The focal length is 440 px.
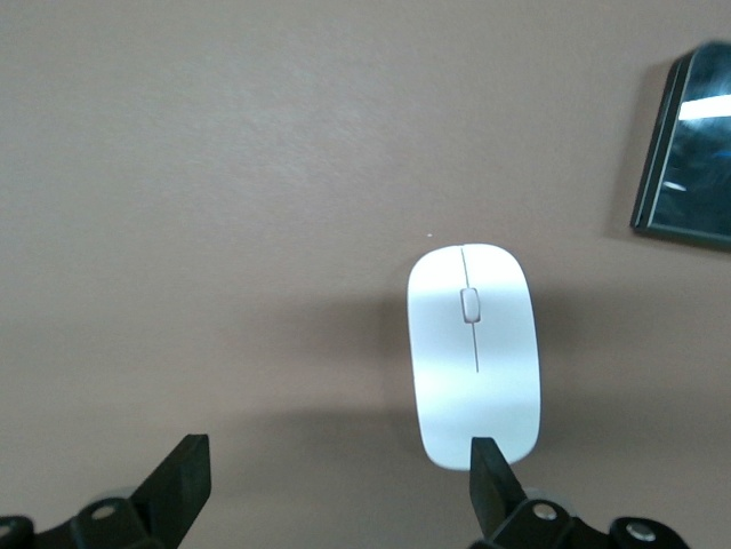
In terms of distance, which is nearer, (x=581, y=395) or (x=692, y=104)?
(x=692, y=104)

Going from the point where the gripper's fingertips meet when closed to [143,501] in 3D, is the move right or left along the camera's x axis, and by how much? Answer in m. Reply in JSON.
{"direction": "left", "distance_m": 0.048}

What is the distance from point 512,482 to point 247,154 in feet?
0.588

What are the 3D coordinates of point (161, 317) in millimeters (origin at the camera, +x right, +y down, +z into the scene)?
(-107, 20, 227)

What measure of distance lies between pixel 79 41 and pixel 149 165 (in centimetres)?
6.5

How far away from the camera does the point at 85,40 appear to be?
0.688 feet

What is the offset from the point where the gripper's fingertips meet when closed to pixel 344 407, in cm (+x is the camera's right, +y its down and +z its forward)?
(-0.3, 0.5, 6.7)

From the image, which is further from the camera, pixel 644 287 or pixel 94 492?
pixel 94 492

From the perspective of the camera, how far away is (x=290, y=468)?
0.236m

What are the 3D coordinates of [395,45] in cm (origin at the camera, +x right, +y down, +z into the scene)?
(1.2, -10.9, 20.6)

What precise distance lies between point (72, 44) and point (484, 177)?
0.208 m

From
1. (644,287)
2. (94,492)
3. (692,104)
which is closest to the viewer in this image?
(692,104)

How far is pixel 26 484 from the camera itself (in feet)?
0.797

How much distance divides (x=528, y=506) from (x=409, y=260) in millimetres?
131

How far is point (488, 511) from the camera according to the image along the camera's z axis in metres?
0.125

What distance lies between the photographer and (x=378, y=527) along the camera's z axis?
239 mm

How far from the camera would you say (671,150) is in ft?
0.643

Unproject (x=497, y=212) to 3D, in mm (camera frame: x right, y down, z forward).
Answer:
(62, -33, 215)

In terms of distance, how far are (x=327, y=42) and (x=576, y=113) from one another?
0.122 metres

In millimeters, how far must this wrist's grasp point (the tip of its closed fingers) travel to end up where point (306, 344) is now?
72

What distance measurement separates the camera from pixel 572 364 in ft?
0.737

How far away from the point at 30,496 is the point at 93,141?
0.197 m

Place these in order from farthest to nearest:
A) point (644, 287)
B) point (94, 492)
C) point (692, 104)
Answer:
point (94, 492) → point (644, 287) → point (692, 104)

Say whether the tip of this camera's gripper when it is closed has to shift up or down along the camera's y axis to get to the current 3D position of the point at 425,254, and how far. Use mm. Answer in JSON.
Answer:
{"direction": "up", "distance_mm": 75}

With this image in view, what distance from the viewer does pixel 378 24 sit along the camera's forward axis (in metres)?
0.205

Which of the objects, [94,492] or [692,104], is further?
[94,492]

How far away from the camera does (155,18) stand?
20.7 centimetres
